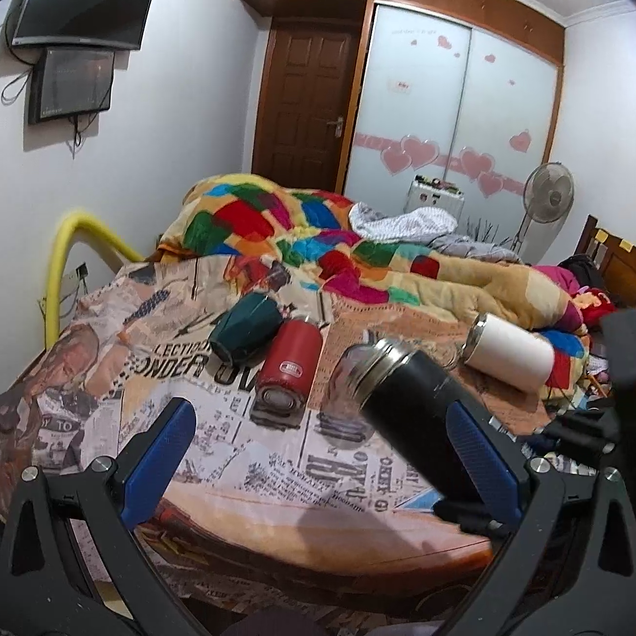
After turning this image a quarter turn counterclockwise, is the yellow tube below or above the red flask? below
Suppose I flip the picture like a mirror. Where does the red flask land relative to the yellow tube: right or left? left
Adding atmospheric haze in post, where far objects fade toward gray, which of the red flask or the yellow tube would keep more of its original color? the red flask
